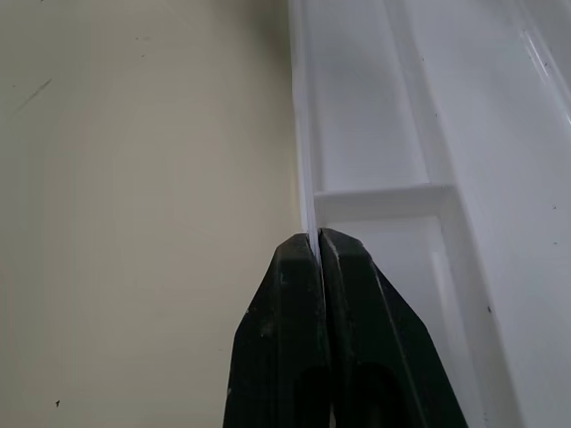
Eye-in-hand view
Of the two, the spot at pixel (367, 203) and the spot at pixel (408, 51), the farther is the spot at pixel (408, 51).
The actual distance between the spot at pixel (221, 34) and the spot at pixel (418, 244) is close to 116 millimetres.
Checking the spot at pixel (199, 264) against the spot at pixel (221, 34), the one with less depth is the spot at pixel (199, 264).
